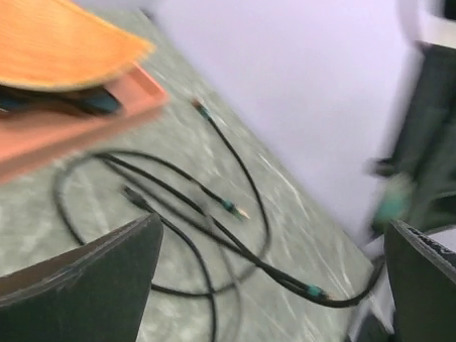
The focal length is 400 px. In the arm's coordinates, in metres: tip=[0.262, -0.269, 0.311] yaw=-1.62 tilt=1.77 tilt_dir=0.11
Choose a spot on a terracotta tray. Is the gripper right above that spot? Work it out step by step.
Terracotta tray: at (7, 147)
Spot straight below the gripper: below the picture
Offset right in the picture ≈ -0.164 m
Offset up in the picture ≈ 0.235 m
Picture right, in the arm's axes = (cos(yaw), sin(yaw)) = (cos(-1.62), sin(-1.62)) = (-0.049, -0.999)
Picture up, in the arm's axes = (-sin(yaw), cos(yaw)) = (0.999, -0.049)
Move = offset right × picture right + offset up × picture up = -0.164 × (-0.049, -0.999) + 0.235 × (0.999, -0.049) = (0.243, 0.152) m
New position = tip + move = (0.262, -0.269) + (0.243, 0.152) = (0.505, -0.117) m
Distance to move = √(0.243² + 0.152²) = 0.287 m
Lined up (within 0.02 m)? 0.287 ≥ 0.02, so no
